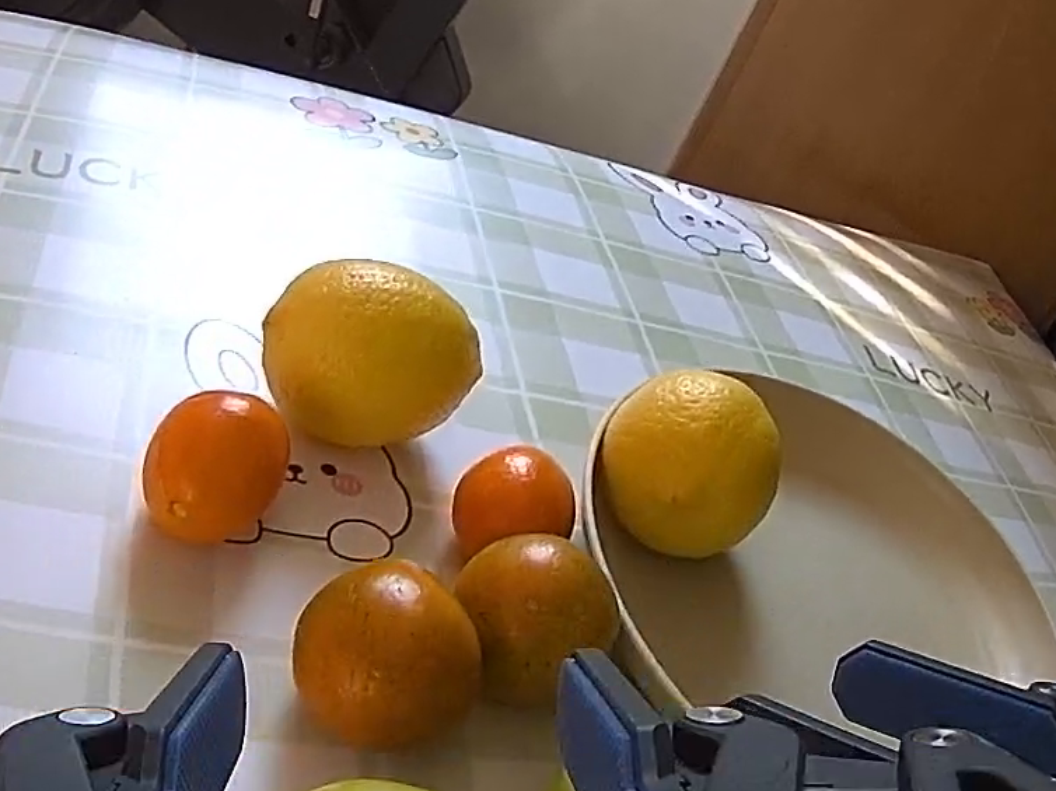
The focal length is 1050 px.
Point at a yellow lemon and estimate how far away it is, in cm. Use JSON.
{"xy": [366, 352], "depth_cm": 28.2}
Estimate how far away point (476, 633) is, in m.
0.246
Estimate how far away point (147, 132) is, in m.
0.413
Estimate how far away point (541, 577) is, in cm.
24.7
